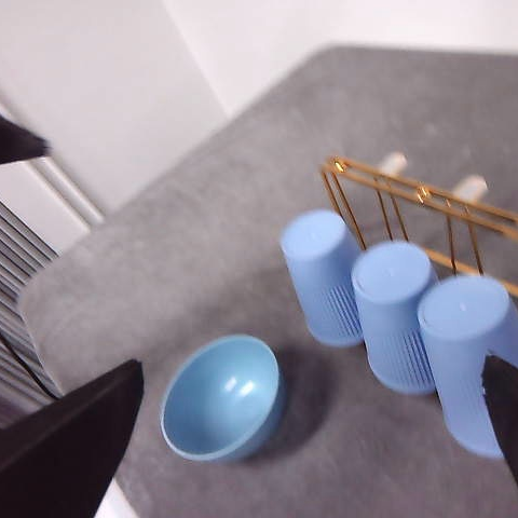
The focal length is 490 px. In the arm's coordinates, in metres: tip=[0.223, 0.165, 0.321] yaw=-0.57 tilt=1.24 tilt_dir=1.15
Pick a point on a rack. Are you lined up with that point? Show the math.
Rack: pixel (467, 215)
Going straight down, the gripper lands: below the image
Offset right in the image ≈ 0.058 m
Offset up in the image ≈ 0.189 m
Image right, in the arm's axes = (cos(yaw), sin(yaw)) = (cos(-0.57), sin(-0.57)) = (0.842, -0.540)
Image up, in the arm's axes = (-sin(yaw), cos(yaw)) = (0.540, 0.842)
Move = offset right * image right + offset up * image up = 0.058 * (0.842, -0.540) + 0.189 * (0.540, 0.842) = (0.151, 0.128) m
Target = tip + move = (0.223, 0.165) + (0.151, 0.128) = (0.374, 0.293) m
Distance to move = sqrt(0.151^2 + 0.128^2) = 0.198 m
Lined up (within 0.02 m)? 0.198 >= 0.02, so no
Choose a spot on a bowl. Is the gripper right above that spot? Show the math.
Bowl: pixel (223, 396)
Going straight down, the gripper lands: below the image
Offset right in the image ≈ -0.213 m
Offset up in the image ≈ 0.202 m
Image right, in the arm's axes = (cos(yaw), sin(yaw)) = (cos(-0.57), sin(-0.57)) = (0.842, -0.540)
Image up, in the arm's axes = (-sin(yaw), cos(yaw)) = (0.540, 0.842)
Move = offset right * image right + offset up * image up = -0.213 * (0.842, -0.540) + 0.202 * (0.540, 0.842) = (-0.070, 0.285) m
Target = tip + move = (0.223, 0.165) + (-0.070, 0.285) = (0.153, 0.450) m
Distance to move = sqrt((-0.070)^2 + 0.285^2) = 0.293 m
Lined up (within 0.02 m)? 0.293 >= 0.02, so no
